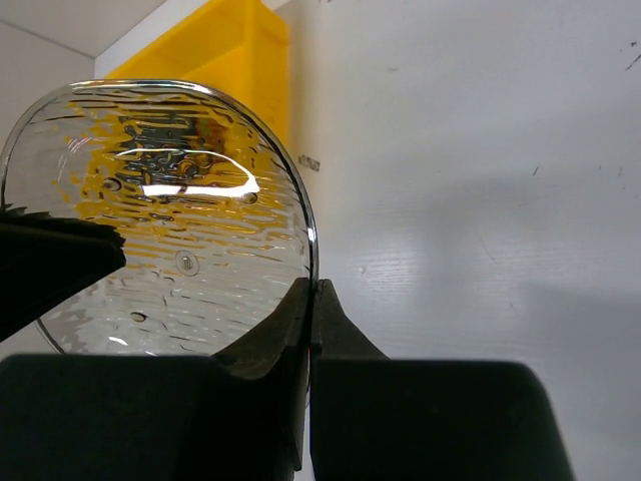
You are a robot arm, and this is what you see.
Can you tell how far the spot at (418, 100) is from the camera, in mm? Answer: 320 millimetres from the camera.
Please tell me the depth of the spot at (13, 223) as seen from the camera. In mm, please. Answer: Close to 156 millimetres.
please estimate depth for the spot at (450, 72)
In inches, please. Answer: Close to 12.0 inches.
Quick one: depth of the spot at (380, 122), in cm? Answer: About 34.1 centimetres.
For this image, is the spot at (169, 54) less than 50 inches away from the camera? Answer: yes
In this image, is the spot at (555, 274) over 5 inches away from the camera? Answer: yes
